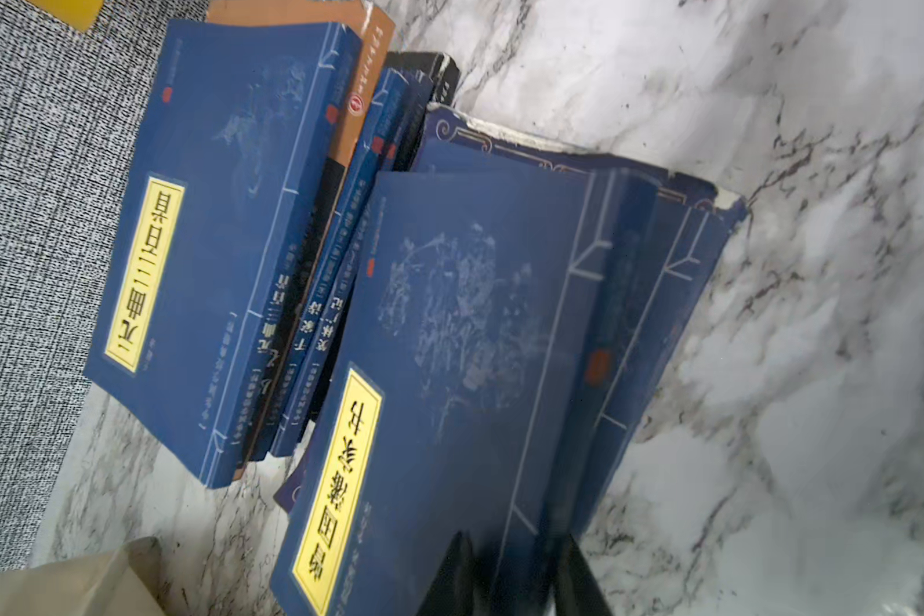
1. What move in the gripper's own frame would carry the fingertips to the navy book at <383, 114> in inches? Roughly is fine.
2 left / 4 up / 5 forward
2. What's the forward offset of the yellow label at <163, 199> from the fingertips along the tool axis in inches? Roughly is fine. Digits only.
6
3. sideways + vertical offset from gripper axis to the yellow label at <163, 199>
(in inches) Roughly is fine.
7 left / 2 up
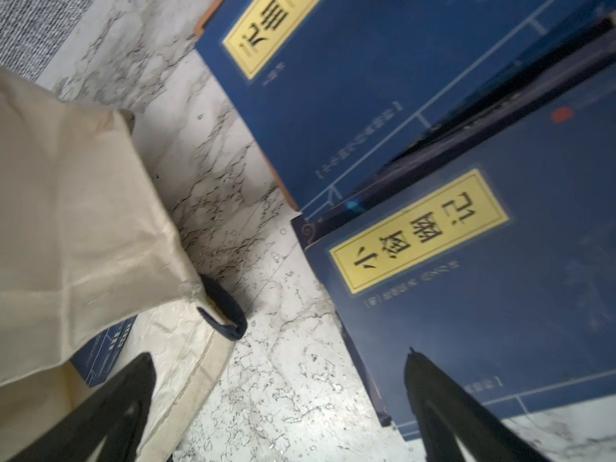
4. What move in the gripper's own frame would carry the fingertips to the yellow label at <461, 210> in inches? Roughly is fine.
4 right / 1 up / 3 forward
